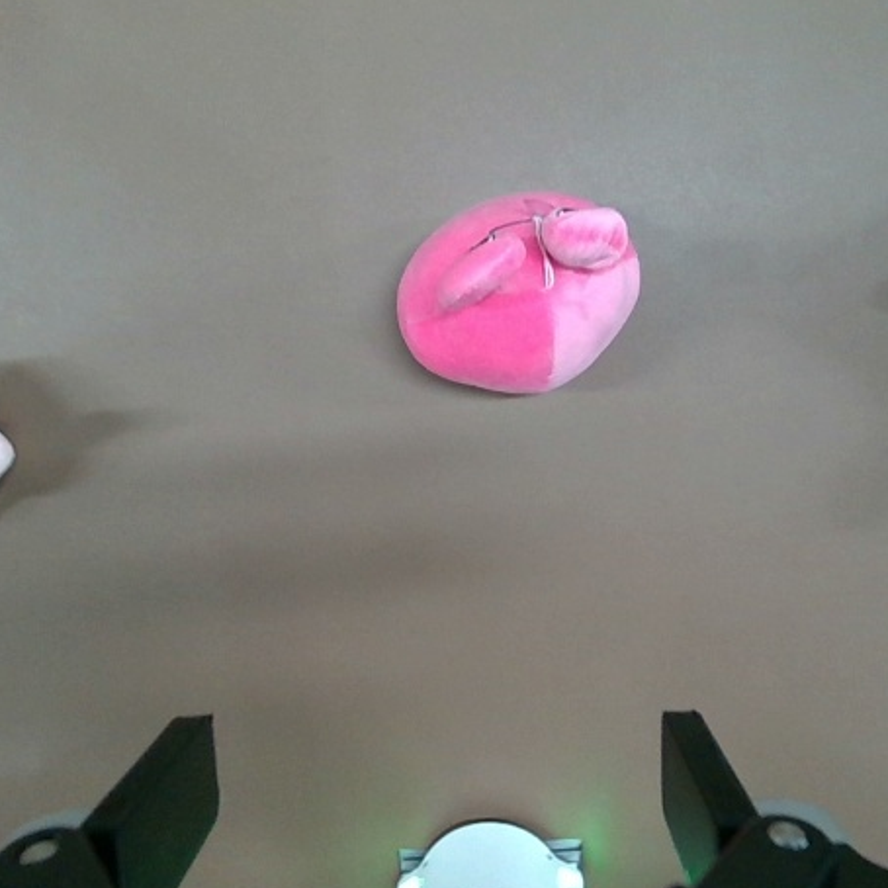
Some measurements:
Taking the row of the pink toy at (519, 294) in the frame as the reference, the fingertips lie below it.
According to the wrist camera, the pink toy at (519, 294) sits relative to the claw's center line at 12.6 cm up.
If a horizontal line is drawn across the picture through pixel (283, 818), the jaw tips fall above it.
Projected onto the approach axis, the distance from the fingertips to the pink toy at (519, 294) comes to 39.8 cm.
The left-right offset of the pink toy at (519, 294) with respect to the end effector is 3.6 cm right.
